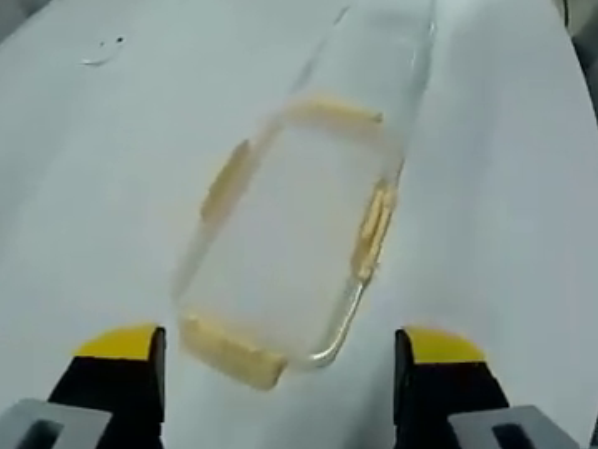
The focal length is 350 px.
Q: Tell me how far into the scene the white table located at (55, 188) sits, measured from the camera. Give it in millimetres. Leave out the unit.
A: 276
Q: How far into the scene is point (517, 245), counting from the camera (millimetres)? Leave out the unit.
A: 198
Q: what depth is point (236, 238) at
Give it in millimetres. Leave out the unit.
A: 228
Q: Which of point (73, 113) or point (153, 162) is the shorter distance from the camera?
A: point (153, 162)
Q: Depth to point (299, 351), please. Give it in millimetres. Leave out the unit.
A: 189
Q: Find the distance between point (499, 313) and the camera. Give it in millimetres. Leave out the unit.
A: 181
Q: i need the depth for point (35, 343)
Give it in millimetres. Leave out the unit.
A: 202
